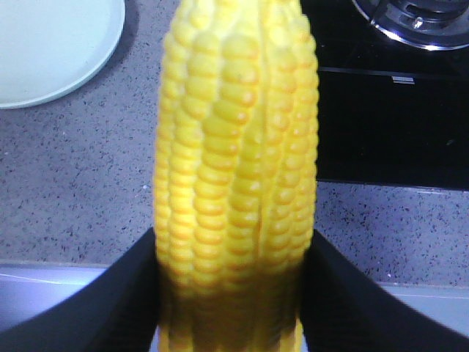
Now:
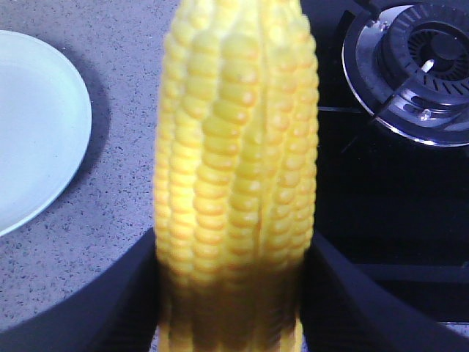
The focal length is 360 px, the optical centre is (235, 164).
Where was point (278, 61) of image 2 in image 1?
moved
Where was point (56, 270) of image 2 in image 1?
[92, 136]
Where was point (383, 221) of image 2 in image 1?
[378, 108]
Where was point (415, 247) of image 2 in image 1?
[405, 129]
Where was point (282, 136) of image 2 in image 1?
moved
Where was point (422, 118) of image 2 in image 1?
[415, 26]
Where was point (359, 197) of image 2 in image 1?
[358, 88]
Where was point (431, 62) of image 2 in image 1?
out of view
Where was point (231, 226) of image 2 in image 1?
moved
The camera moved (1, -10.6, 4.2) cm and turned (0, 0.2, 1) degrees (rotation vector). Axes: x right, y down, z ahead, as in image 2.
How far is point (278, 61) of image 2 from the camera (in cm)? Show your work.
Match in image 1: it moved, so can't triangulate
Depth: about 8.3 cm
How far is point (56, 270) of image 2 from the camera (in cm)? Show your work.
Match in image 1: (92, 136)
Lens distortion: small
Corrected for the turn = (92, 136) rotated by (0, -0.2, -1) degrees = (90, 138)
Parallax in y = 138 - 270 = -132 px
Pixels from centre = 138 - 164 = -26 px
Depth = (focal length * move down - pixels from centre * move ahead) / parallax = (360 * (-10.6) - (-26) * 4.2) / (-132) = (-3816 - (-109.2)) / (-132) = -3706.8 / (-132) = 28.1 cm
